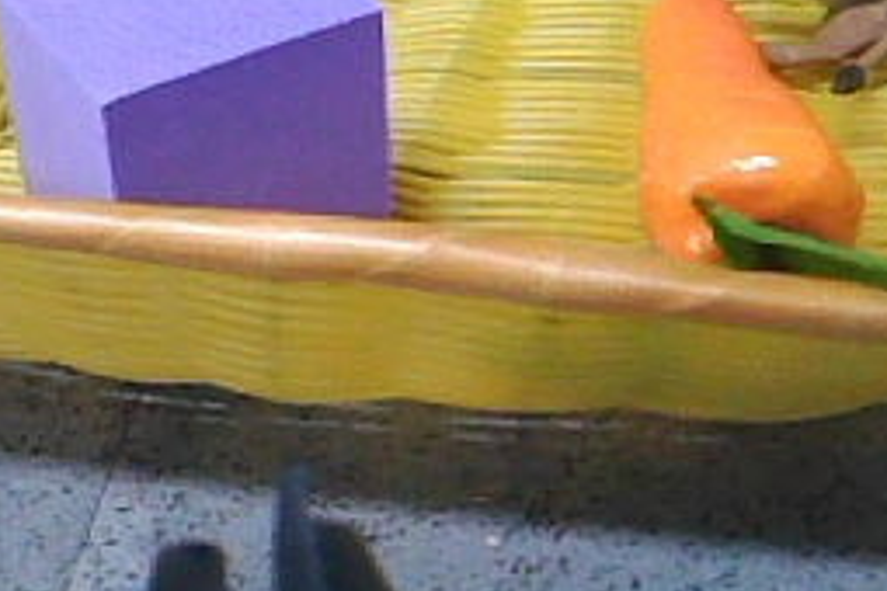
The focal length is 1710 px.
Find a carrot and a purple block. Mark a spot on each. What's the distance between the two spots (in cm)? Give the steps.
Carrot: pixel (735, 137), depth ≈ 32.0 cm
Purple block: pixel (193, 57), depth ≈ 31.4 cm
Offset across the image ≈ 10.2 cm
Depth offset = 32.0 - 31.4 = 0.6 cm
Distance = sqrt(offset across the image^2 + depth offset^2) = sqrt(10.2^2 + 0.6^2) = 10.2 cm
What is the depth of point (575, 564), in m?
0.31
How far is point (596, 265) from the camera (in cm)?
26.5
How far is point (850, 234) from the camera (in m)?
0.32
